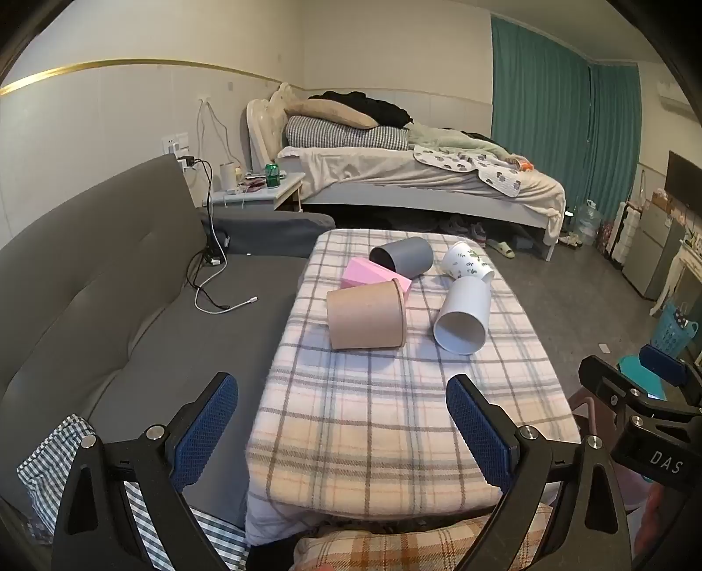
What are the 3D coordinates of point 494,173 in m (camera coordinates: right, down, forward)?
(0.932, -0.772, 1.322)

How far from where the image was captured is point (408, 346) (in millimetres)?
349

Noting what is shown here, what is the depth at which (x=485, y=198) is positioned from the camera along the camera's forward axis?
4.610ft

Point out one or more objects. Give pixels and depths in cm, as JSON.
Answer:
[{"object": "grey sofa", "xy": [109, 285], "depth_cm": 51.8}, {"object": "pink angular cup", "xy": [373, 274], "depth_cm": 38.5}, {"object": "bed", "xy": [417, 175], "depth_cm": 142.6}, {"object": "white patterned cup", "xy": [467, 262], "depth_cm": 42.4}, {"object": "plaid-covered table", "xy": [395, 439], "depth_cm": 24.5}, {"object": "tan cup", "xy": [367, 316], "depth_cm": 30.3}]

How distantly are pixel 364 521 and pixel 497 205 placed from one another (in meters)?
1.74

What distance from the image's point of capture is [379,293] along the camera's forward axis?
310 mm

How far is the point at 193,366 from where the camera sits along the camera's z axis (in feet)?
1.84

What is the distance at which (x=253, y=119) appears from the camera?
4.154 ft

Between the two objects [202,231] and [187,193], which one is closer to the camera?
[187,193]

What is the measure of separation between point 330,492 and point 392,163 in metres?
1.60

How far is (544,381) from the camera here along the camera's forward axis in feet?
0.92

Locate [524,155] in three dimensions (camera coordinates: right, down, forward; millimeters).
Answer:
(2208, -1748, 2344)

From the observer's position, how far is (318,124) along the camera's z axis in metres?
1.53

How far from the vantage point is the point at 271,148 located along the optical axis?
4.839 ft

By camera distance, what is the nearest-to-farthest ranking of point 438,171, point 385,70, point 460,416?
point 460,416 → point 438,171 → point 385,70

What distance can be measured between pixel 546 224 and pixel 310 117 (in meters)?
1.79

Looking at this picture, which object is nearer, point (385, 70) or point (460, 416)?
point (460, 416)

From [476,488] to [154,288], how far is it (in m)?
0.89
